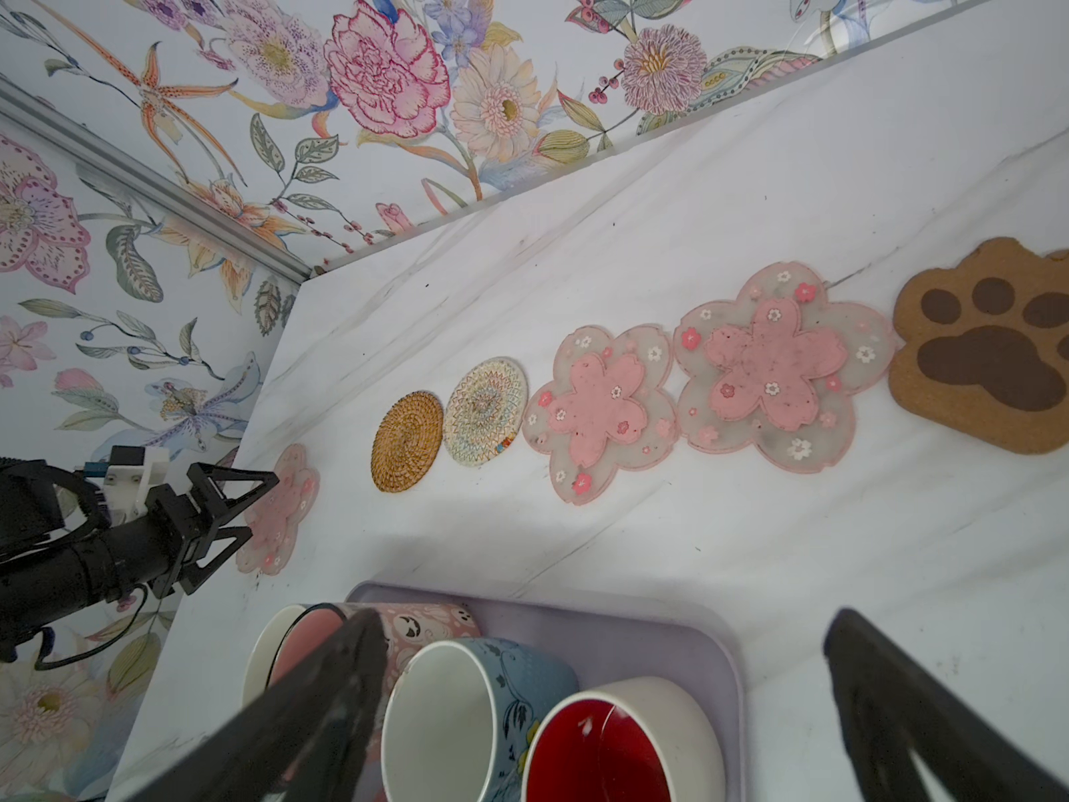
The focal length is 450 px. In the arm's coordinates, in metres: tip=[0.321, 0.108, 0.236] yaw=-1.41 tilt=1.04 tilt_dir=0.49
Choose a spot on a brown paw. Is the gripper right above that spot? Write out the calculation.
Brown paw: at (1017, 339)
Where the gripper would land: (772, 631)
Offset right in the picture ≈ 0.163 m
Offset up in the picture ≈ 0.138 m
Picture right, in the arm's axes = (cos(yaw), sin(yaw)) = (cos(-1.41), sin(-1.41)) = (0.160, -0.987)
Picture up, in the arm's axes = (-sin(yaw), cos(yaw)) = (0.987, 0.160)
Move = offset right × picture right + offset up × picture up = 0.163 × (0.160, -0.987) + 0.138 × (0.987, 0.160) = (0.162, -0.139) m
Goal = tip + move = (0.321, 0.108) + (0.162, -0.139) = (0.483, -0.031) m
Length of the move = √(0.162² + (-0.139)²) = 0.213 m
Lined up (within 0.02 m)? 0.213 ≥ 0.02, so no
